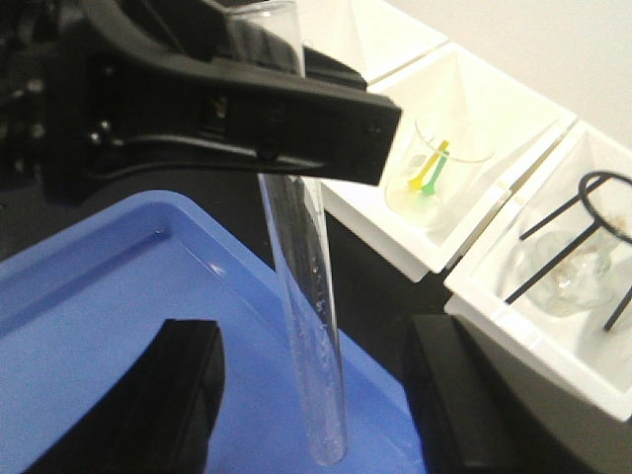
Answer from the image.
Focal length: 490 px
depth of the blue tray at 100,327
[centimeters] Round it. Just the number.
37
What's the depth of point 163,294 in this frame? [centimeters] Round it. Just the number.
40
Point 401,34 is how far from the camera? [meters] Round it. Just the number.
0.59
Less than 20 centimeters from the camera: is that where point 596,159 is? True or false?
False
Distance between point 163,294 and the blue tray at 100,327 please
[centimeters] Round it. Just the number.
5
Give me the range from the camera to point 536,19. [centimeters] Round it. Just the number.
53
